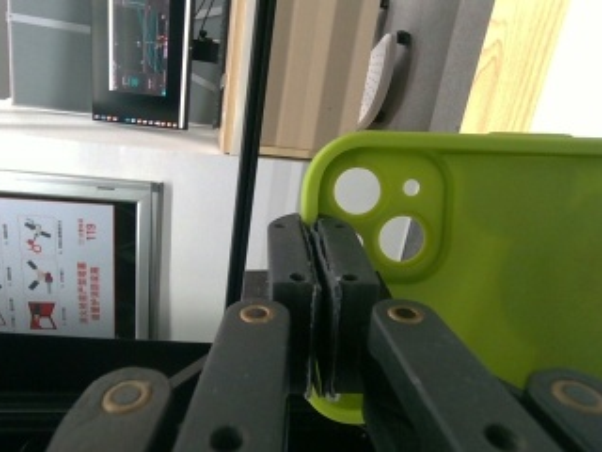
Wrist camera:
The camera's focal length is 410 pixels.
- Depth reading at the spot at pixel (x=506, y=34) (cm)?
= 30.7
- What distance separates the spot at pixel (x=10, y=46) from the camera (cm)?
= 152.6
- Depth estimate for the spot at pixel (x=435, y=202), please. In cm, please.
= 11.5
